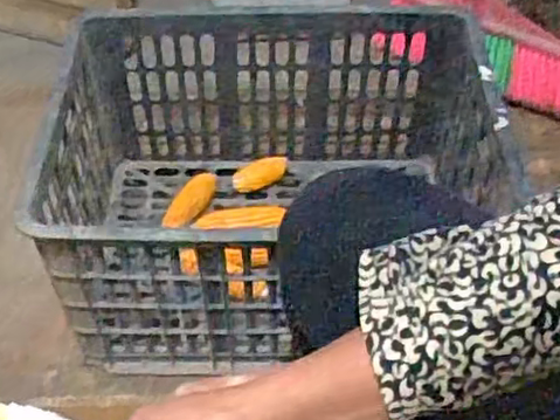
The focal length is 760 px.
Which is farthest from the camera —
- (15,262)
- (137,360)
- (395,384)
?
(15,262)

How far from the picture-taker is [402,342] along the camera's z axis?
1.390 feet

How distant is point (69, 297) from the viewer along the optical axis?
31.82 inches

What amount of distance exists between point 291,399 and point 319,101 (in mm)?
727

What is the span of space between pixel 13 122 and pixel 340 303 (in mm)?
699

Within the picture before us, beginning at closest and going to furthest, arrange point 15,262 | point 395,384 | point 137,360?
point 395,384 < point 137,360 < point 15,262

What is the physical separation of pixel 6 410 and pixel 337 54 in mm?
719

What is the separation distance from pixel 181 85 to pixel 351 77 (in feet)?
0.765

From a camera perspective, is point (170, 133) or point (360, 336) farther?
point (170, 133)

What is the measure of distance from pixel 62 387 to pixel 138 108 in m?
0.393

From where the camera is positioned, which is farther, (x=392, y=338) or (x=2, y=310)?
(x=2, y=310)

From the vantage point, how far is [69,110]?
0.872 meters

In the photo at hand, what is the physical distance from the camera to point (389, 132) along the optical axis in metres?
1.099

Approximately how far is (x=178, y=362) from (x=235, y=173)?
297 millimetres

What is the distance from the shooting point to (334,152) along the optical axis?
3.843 feet

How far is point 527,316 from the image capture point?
0.417 meters

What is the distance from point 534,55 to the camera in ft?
3.985

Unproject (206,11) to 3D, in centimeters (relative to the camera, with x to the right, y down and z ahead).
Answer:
(-9.4, -25.3, 95.3)

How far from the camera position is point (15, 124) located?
1287 mm

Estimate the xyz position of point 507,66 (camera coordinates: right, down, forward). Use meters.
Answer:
(0.366, -0.231, 1.221)

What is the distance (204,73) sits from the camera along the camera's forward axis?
3.350 feet

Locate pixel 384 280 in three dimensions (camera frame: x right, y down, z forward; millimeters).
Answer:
(62, 42, 456)
